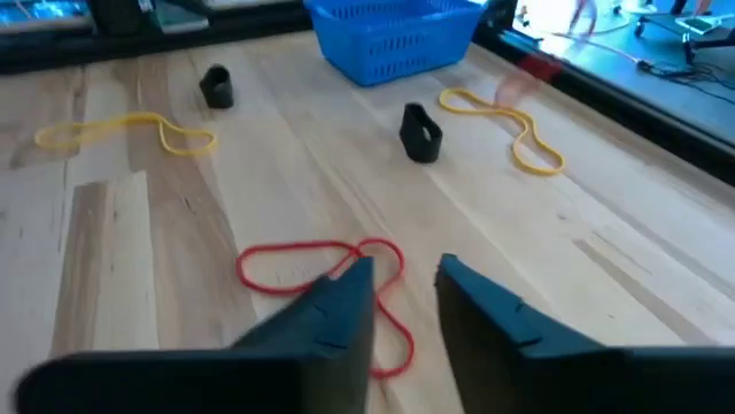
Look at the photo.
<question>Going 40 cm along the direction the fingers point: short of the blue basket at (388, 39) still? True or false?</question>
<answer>false</answer>
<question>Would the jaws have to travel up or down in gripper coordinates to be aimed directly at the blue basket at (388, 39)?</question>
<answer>up</answer>
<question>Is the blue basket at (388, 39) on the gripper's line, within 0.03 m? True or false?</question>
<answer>false</answer>
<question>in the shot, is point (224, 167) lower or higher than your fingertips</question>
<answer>higher</answer>
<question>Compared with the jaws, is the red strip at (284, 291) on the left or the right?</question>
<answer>left</answer>
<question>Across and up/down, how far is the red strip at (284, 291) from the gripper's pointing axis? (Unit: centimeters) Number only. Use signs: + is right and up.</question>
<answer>-5.7, -5.2</answer>
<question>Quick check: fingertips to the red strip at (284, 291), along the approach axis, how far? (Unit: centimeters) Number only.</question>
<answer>6.7</answer>
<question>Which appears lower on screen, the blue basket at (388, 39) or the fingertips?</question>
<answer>the fingertips</answer>
